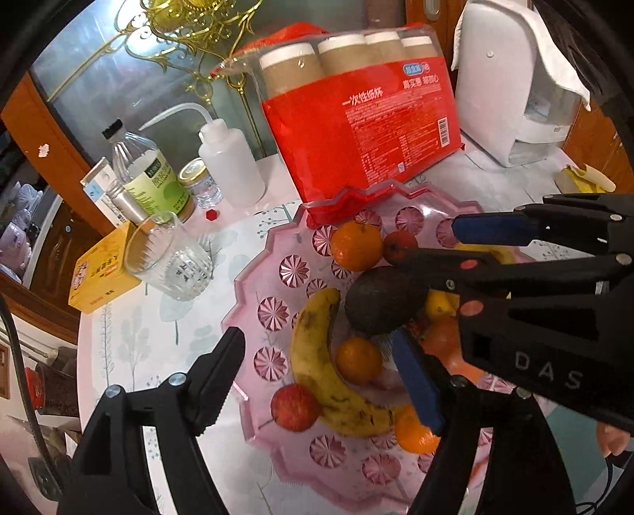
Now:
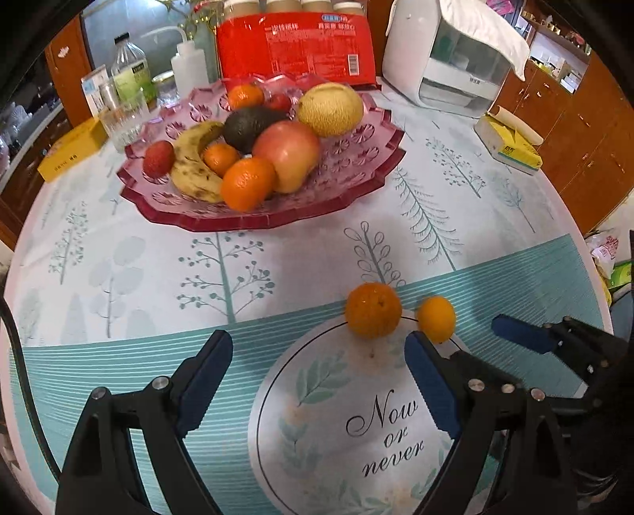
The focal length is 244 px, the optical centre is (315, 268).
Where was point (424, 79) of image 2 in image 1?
[517, 141]
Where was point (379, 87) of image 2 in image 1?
[462, 147]
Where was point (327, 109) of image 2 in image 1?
hidden
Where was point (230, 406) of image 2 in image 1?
out of view
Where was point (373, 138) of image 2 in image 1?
hidden
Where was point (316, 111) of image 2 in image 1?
hidden
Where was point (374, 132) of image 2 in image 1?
hidden
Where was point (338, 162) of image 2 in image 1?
hidden
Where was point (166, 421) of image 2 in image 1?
on the gripper
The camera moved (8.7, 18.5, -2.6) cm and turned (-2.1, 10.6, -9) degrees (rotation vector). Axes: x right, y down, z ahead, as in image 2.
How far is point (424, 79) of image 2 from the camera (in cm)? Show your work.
Same point in image 1: (517, 141)
Lens distortion: too large to triangulate
Depth ≈ 30.8 cm
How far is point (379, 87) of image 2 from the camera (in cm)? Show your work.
Same point in image 1: (462, 147)
Lens distortion: too large to triangulate
Depth ≈ 38.5 cm
